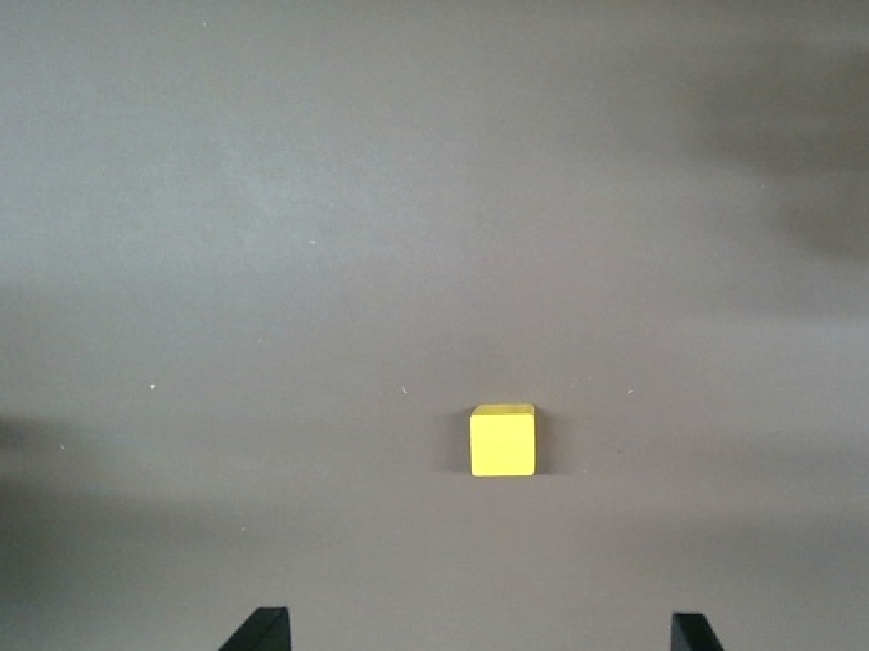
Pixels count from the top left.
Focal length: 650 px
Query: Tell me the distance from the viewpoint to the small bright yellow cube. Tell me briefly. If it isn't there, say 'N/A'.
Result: About 0.510 metres.
